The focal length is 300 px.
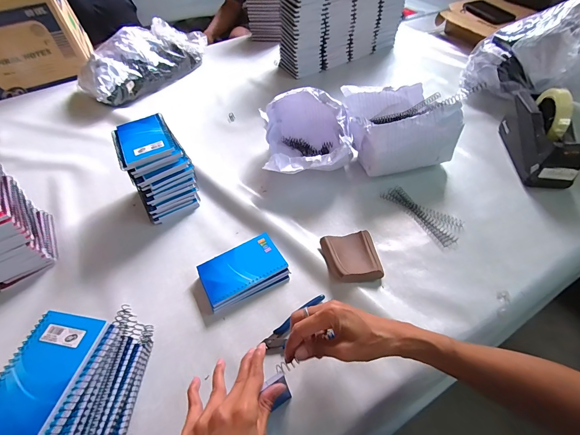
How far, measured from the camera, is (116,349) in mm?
357

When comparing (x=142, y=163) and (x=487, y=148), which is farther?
(x=487, y=148)

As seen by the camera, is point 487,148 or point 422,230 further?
point 487,148

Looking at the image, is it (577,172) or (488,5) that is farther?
(488,5)

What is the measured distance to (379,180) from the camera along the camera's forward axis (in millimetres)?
626

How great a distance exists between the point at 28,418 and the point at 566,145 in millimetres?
829

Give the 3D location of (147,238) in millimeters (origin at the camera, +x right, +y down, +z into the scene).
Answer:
(-270, 40, 572)

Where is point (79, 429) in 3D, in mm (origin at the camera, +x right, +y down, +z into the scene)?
(-211, 213, 302)

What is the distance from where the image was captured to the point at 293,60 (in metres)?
0.937

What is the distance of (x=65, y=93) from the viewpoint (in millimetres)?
981

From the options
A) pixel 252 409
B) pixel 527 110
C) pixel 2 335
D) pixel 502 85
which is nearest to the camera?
pixel 252 409

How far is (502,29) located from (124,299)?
42.21 inches

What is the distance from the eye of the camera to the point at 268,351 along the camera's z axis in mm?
416

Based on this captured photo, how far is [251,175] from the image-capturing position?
0.669 metres

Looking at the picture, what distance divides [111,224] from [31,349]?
1.003 ft

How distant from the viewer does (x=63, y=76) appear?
1.048 m

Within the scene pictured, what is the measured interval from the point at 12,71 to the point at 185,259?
1.010 metres

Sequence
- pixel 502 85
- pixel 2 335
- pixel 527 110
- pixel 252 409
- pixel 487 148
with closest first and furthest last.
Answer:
pixel 252 409, pixel 2 335, pixel 527 110, pixel 487 148, pixel 502 85

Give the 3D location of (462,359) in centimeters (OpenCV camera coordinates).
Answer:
(17.4, 14.4, 30.5)

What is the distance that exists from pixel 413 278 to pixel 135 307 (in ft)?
1.459

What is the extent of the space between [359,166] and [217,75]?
648 millimetres

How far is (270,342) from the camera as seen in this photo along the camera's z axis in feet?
1.392

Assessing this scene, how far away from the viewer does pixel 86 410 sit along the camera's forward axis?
1.026 ft
